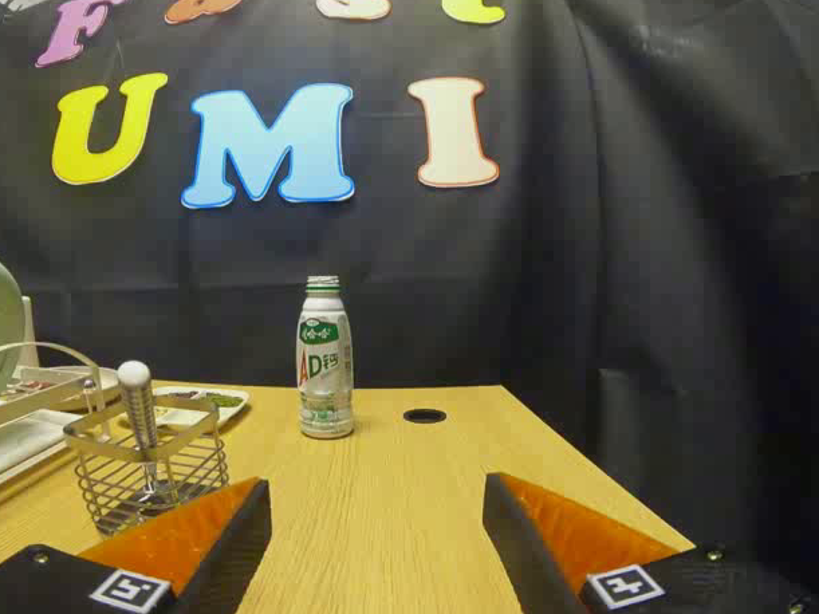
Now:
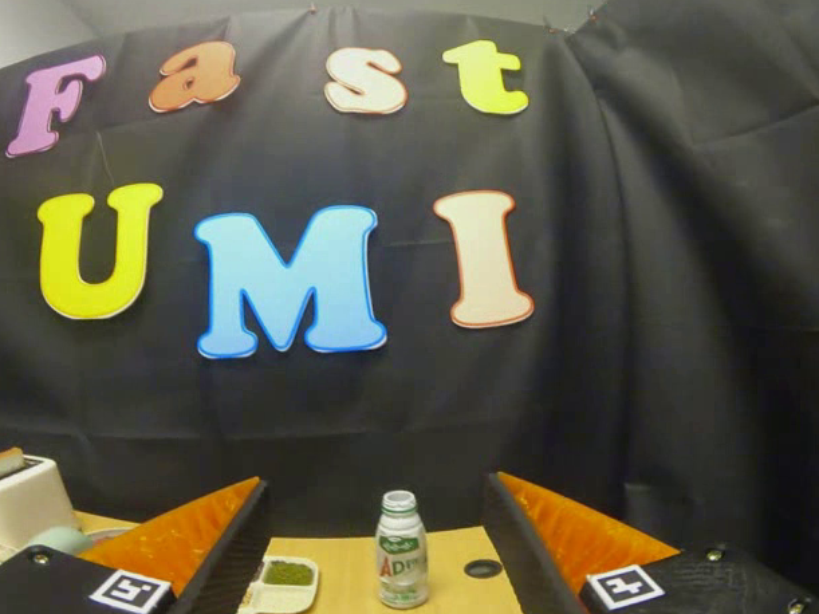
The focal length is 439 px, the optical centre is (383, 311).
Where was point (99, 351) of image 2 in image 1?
[94, 213]
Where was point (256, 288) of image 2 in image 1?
[239, 148]
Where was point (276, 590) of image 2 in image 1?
[197, 411]
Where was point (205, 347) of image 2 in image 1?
[188, 199]
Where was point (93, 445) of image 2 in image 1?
[74, 301]
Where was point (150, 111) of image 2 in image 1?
[165, 24]
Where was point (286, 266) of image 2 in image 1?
[268, 129]
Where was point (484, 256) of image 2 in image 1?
[452, 127]
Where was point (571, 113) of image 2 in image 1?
[549, 26]
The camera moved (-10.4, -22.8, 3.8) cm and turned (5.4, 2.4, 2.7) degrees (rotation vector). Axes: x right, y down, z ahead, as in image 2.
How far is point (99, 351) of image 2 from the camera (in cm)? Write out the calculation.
Match in image 1: (94, 213)
Lens distortion: too large to triangulate
Depth ≈ 72.6 cm
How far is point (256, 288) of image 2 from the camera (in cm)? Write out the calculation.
Match in image 1: (239, 148)
Lens distortion: too large to triangulate
Depth ≈ 77.9 cm
